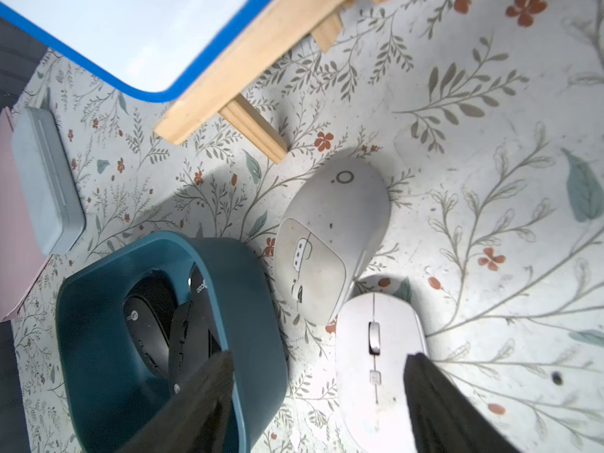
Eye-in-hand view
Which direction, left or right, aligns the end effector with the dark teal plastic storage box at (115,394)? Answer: left
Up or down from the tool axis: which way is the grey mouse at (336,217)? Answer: up
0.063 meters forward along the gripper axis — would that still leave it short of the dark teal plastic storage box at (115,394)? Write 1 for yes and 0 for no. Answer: 1
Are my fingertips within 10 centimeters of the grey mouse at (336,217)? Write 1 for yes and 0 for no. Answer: 1
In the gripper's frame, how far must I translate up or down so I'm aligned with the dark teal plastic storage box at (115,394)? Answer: down by 0.195 meters
